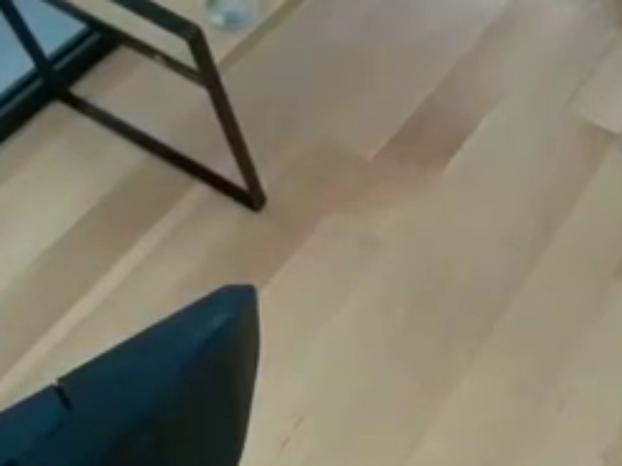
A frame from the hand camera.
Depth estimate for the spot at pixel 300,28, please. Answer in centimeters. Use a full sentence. From the viewpoint of this photo, the spot at pixel 300,28 is 67.5 cm away.
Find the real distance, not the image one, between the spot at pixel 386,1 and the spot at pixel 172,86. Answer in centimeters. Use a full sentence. A straight line from the spot at pixel 386,1 to the spot at pixel 172,86 would be 19.5 cm long.
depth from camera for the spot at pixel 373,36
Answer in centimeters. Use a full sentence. The camera's distance to the spot at pixel 373,36 comes out to 66.3 cm.
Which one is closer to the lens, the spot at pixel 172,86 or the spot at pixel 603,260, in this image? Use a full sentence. Measured from the camera, the closer of the spot at pixel 172,86 and the spot at pixel 603,260 is the spot at pixel 603,260.
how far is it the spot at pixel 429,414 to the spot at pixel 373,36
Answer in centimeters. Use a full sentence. The real-world distance between the spot at pixel 429,414 and the spot at pixel 373,36 is approximately 32.4 cm.
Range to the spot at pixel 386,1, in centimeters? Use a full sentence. The spot at pixel 386,1 is at a depth of 68.7 cm.
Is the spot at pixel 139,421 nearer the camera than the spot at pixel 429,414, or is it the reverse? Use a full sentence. Weighing the spot at pixel 139,421 against the spot at pixel 429,414 for camera distance, the nearer is the spot at pixel 139,421.
